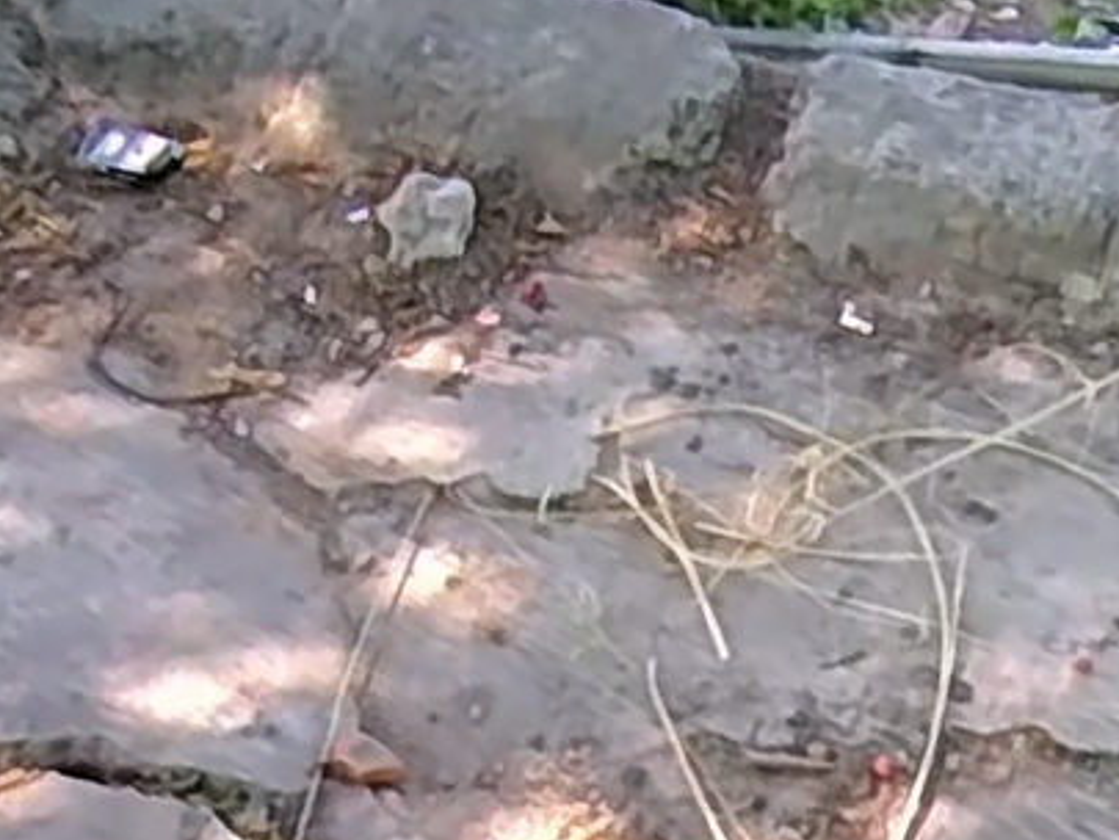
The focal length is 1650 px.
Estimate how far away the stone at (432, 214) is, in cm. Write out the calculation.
Endpoints: (374, 216), (476, 216)
True span ≈ 10.1 cm
Span in pixels = 476 − 374 = 102 px
Depth = focal length × true span ÷ span in pixels = 1650 × 10.1 ÷ 102 = 163.4 cm
